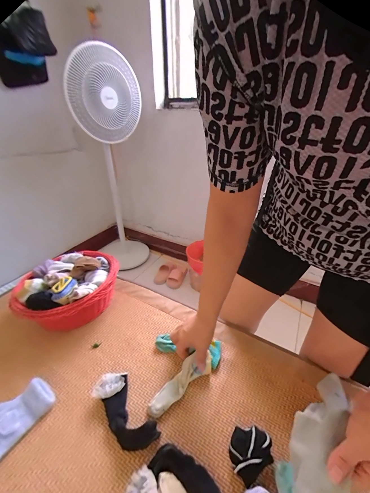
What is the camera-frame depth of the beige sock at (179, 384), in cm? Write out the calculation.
Edge pixels: (147, 410), (210, 355)
Actual size across the line of sight ≈ 18.0 cm
Apparent size = √((210 − 147)² + (410 − 355)²) = 84 px
Focal length ≈ 210 px
Distance from the camera = focal length × actual size / apparent size = 210 × 18.0 / 84 = 45.0 cm
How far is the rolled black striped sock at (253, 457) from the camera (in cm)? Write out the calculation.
Edge pixels: (251, 426), (251, 486)
Actual size across the line of sight ≈ 10.4 cm
Apparent size = 486 − 426 = 60 px
Distance from the camera = focal length × actual size / apparent size = 210 × 10.4 / 60 = 36.4 cm
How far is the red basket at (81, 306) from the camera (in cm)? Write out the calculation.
Edge pixels: (9, 308), (119, 264)
Actual size across the line of sight ≈ 35.3 cm
Apparent size = √((119 − 9)² + (308 − 264)²) = 118 px
Distance from the camera = focal length × actual size / apparent size = 210 × 35.3 / 118 = 62.8 cm
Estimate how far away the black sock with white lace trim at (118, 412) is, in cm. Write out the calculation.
Edge pixels: (102, 375), (146, 447)
Actual size across the line of sight ≈ 16.7 cm
Apparent size = √((146 − 102)² + (447 − 375)²) = 84 px
Distance from the camera = focal length × actual size / apparent size = 210 × 16.7 / 84 = 41.8 cm
